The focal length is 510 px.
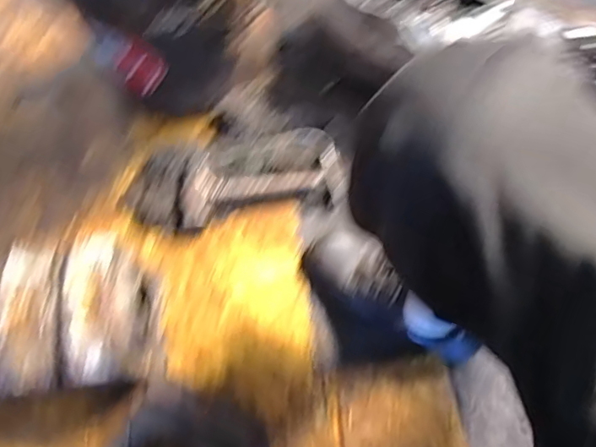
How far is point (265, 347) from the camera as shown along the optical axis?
0.75m

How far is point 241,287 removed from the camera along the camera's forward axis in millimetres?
786

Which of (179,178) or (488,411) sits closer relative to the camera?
(488,411)

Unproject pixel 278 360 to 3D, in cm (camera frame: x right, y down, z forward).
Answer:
(-2.9, 19.9, 74.1)

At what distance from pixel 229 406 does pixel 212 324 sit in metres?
0.12

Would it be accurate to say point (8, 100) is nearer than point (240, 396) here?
No

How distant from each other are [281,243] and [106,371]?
319 mm

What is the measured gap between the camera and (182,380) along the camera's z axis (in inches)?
28.83

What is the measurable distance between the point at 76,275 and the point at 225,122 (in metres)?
0.35

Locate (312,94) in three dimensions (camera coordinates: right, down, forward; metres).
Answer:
(0.025, -0.223, 0.883)

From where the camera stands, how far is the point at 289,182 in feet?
2.66

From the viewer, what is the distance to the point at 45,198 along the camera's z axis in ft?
2.72

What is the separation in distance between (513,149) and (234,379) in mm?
569

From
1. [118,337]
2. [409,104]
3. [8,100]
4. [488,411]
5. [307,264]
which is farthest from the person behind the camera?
[8,100]

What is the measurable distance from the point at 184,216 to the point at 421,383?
432mm

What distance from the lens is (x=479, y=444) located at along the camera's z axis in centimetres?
69.7

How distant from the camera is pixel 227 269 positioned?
2.626 feet

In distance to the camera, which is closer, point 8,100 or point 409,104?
point 409,104

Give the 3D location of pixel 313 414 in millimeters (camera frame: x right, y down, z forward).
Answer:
(22, 269, 719)

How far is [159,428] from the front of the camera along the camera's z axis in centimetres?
65.3

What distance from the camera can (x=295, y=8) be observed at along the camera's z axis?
3.237 feet

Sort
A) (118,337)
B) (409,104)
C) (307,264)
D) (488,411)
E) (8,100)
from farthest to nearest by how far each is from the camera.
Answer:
(8,100), (307,264), (488,411), (118,337), (409,104)

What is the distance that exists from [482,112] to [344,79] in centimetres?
63.5
